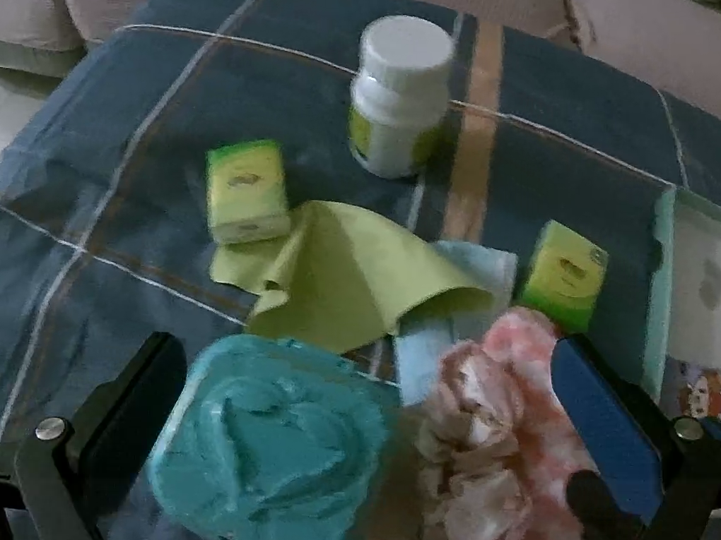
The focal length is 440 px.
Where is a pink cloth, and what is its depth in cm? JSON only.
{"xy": [495, 441], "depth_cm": 14.5}
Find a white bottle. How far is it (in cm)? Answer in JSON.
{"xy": [403, 102], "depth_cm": 22.8}
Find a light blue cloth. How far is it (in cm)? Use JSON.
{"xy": [481, 265], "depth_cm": 23.5}
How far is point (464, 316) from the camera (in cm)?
21.7
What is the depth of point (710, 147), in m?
0.337
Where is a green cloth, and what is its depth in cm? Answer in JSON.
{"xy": [361, 279], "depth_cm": 24.0}
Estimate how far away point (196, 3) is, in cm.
36.8
